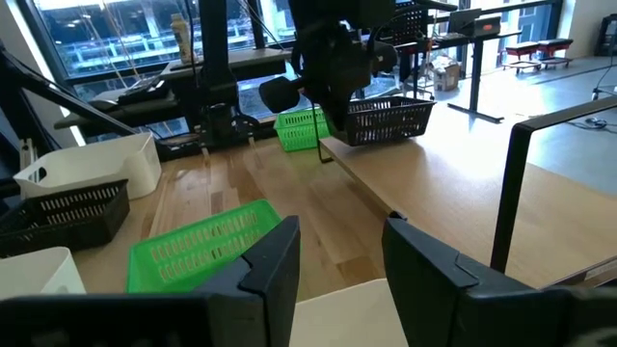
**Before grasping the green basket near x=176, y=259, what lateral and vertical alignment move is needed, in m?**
0.162 m to the left, 0.152 m down.

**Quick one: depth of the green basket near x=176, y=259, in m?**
0.341 m.

